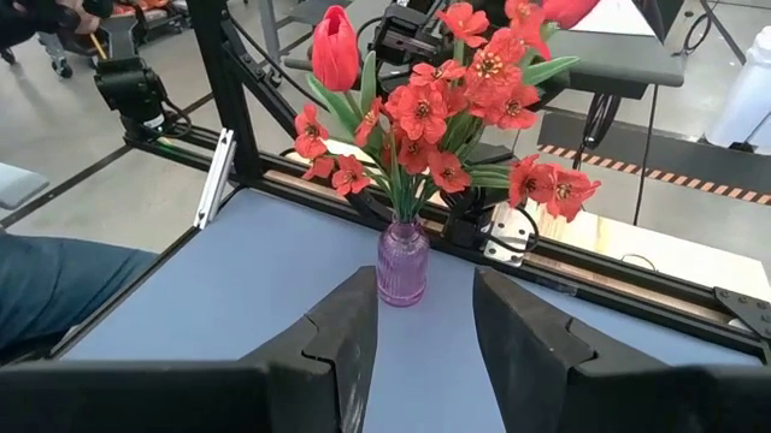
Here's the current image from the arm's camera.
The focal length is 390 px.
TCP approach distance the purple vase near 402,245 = 0.293 metres
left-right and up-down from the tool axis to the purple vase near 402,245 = 0.002 metres right, 0.122 metres down
